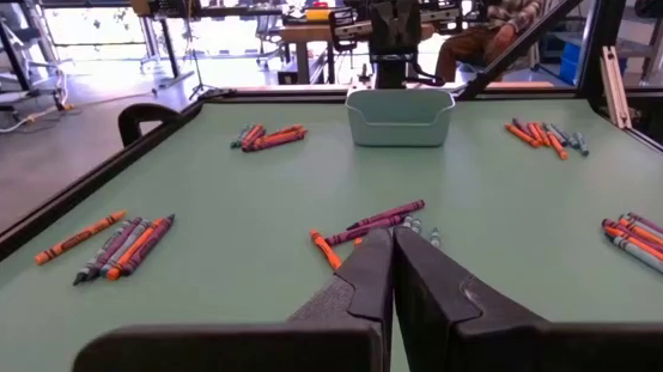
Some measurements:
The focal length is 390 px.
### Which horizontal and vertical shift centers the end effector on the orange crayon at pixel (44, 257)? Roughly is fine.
31 centimeters left, then 14 centimeters down.

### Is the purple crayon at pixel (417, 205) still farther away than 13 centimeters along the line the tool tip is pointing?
Yes.

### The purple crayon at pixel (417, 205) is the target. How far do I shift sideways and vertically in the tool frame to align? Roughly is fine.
5 centimeters right, then 11 centimeters down.

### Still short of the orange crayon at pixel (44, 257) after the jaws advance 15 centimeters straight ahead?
Yes.

